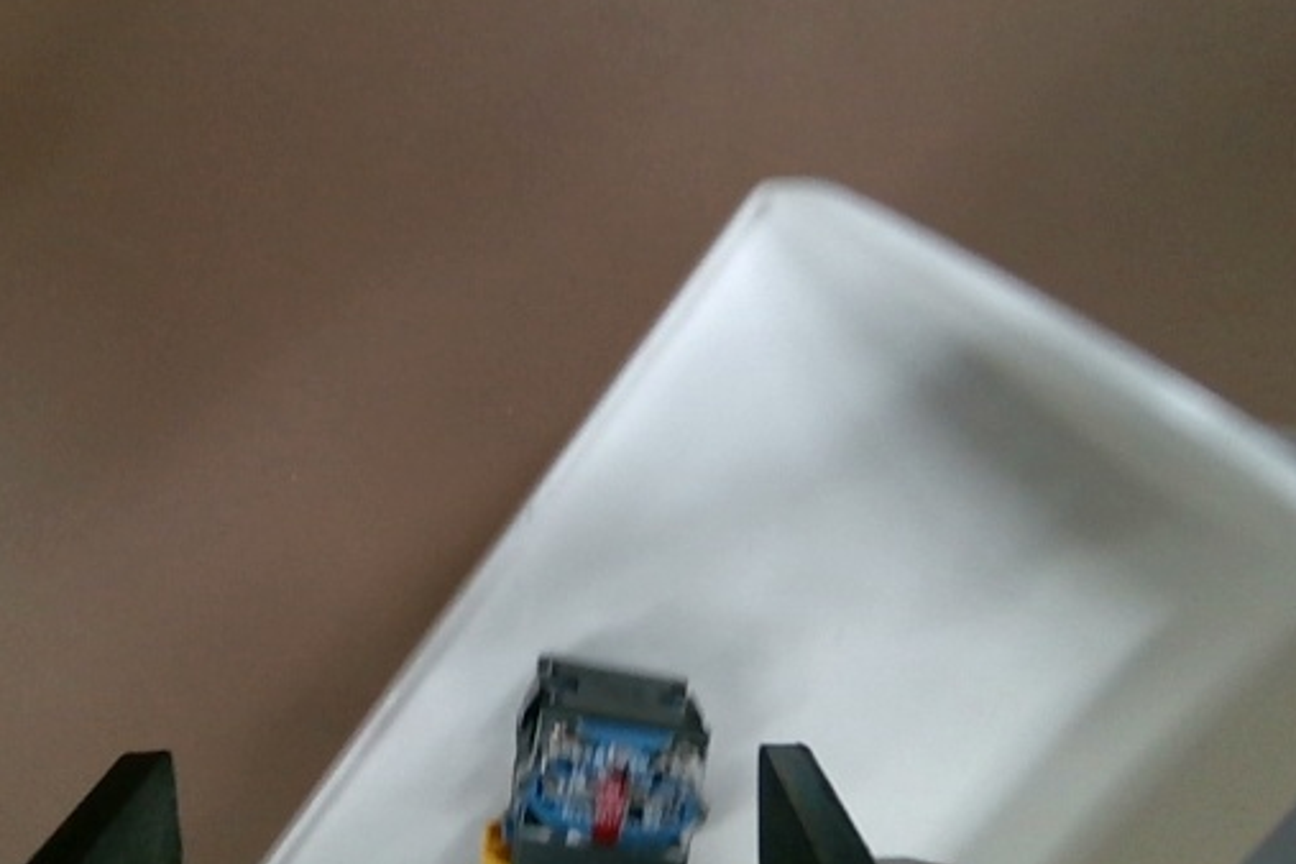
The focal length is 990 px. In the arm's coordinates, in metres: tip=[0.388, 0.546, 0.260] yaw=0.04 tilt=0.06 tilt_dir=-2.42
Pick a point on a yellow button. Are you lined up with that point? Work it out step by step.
Yellow button: pixel (497, 857)
Spot straight below the gripper: (490, 648)
Error right in the picture ≈ 0.001 m
Error up in the picture ≈ -0.048 m
Picture right, in the arm's axes = (cos(yaw), sin(yaw)) = (cos(0.04), sin(0.04)) = (0.999, 0.040)
Picture up, in the arm's axes = (-sin(yaw), cos(yaw)) = (-0.040, 0.999)
Move = error right × picture right + error up × picture up = 0.001 × (0.999, 0.040) + (-0.048) × (-0.040, 0.999) = (0.003, -0.048) m
Goal = tip + move = (0.388, 0.546) + (0.003, -0.048) = (0.391, 0.498) m
Distance to move = √(0.003² + (-0.048)²) = 0.048 m
Lined up (within 0.02 m)? 0.048 ≥ 0.02, so no
